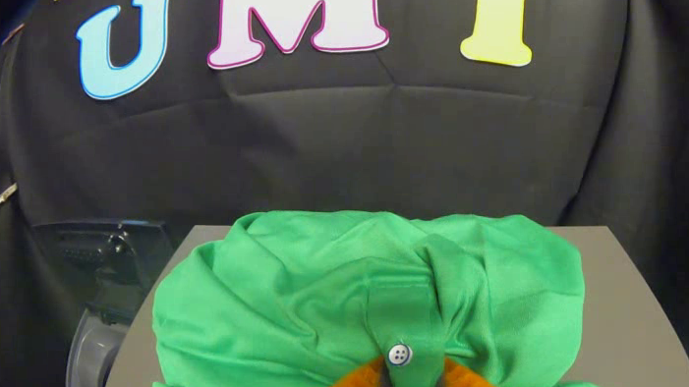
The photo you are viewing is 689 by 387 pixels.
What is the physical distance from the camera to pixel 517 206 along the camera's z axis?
0.701 m

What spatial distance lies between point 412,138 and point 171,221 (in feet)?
2.151

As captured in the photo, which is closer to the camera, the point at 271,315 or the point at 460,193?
the point at 271,315

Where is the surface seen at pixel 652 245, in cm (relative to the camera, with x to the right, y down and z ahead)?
(67.7, 11.1, 46.6)

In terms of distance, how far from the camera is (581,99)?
0.530 meters

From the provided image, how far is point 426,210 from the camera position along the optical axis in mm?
741

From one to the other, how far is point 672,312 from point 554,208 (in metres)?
0.451

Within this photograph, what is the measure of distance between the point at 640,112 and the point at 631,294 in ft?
1.919

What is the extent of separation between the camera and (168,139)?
66.4 cm

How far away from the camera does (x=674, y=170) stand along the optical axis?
15.65 inches

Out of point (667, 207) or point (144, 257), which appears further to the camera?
point (144, 257)

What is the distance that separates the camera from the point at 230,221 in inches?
30.73

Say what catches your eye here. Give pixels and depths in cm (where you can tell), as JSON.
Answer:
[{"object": "washing machine", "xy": [100, 305]}, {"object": "green button-up shirt", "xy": [331, 305], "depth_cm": 16.0}, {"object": "grey tabletop", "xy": [636, 325], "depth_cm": 12.6}]

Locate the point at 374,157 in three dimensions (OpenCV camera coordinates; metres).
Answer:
(0.063, -0.088, 0.685)

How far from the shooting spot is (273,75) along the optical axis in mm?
597

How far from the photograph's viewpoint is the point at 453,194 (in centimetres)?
71.1

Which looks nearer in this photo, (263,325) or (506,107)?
(263,325)

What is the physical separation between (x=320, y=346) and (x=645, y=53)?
80.0 centimetres
